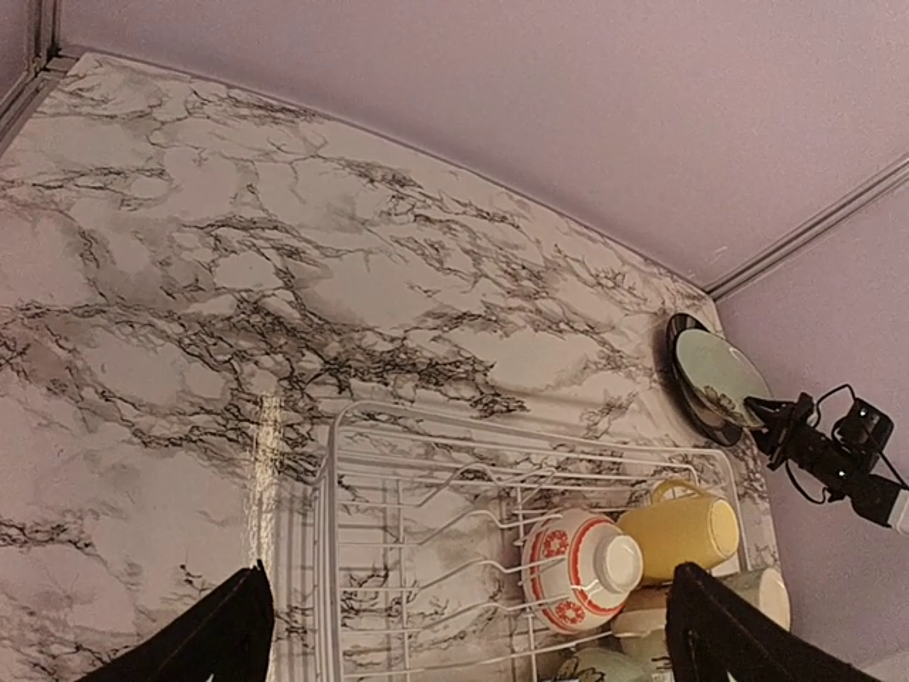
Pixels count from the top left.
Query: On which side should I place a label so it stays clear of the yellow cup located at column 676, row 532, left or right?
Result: left
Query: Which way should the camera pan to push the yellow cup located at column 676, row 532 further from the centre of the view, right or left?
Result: left
